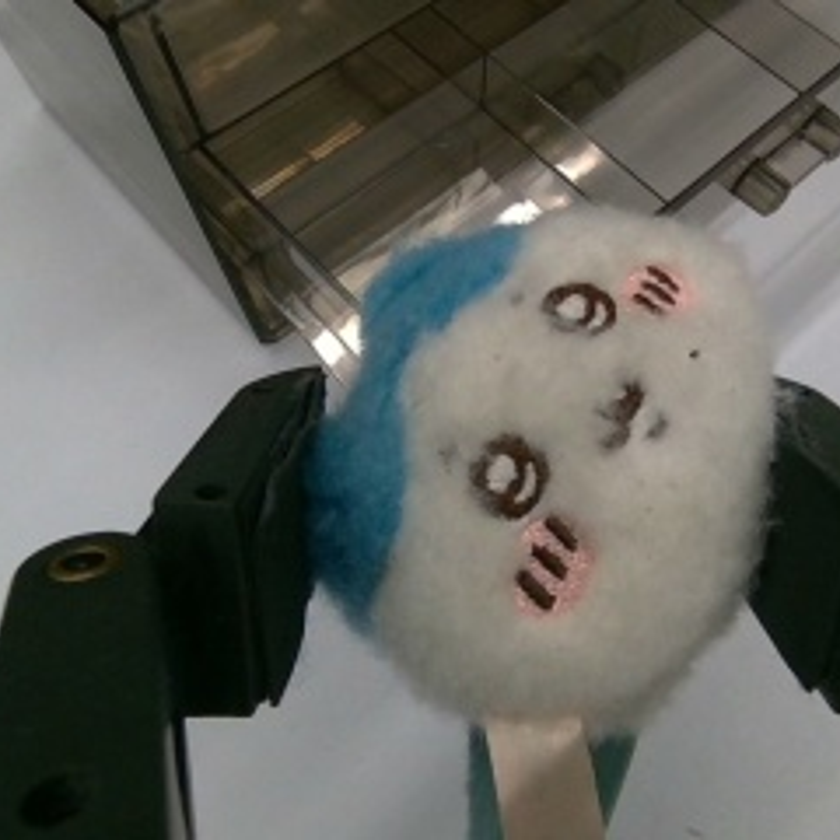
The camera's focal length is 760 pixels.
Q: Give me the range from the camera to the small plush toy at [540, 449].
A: 6.9 centimeters.
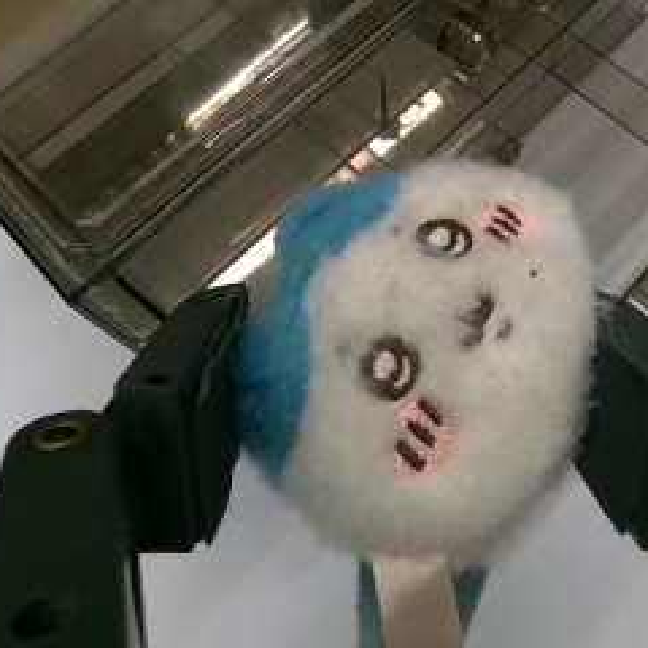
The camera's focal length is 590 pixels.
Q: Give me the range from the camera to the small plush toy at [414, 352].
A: 6.8 centimeters.
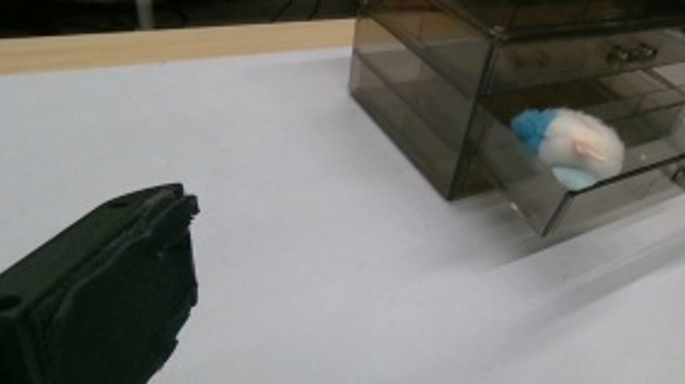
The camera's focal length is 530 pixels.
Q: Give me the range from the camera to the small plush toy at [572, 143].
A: 24.7 centimeters.
